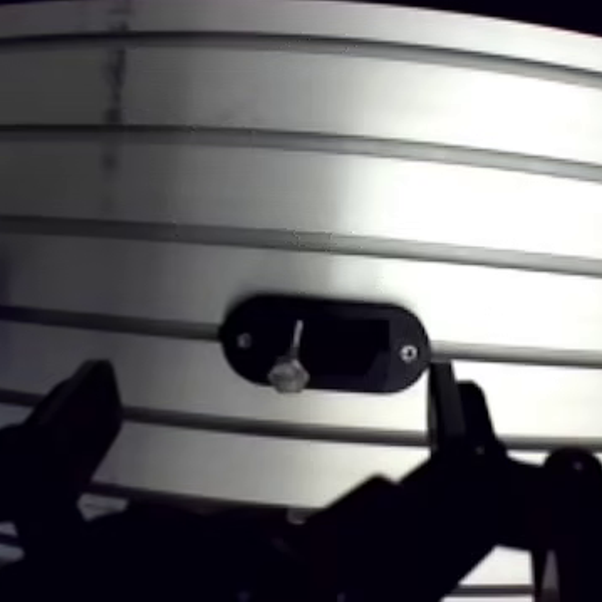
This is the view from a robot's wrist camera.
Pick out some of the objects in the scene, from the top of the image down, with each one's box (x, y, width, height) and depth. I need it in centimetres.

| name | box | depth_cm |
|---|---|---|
| black oval plastic part | [220, 295, 211, 99] | 29.8 |
| metal screw | [268, 320, 42, 74] | 27.4 |

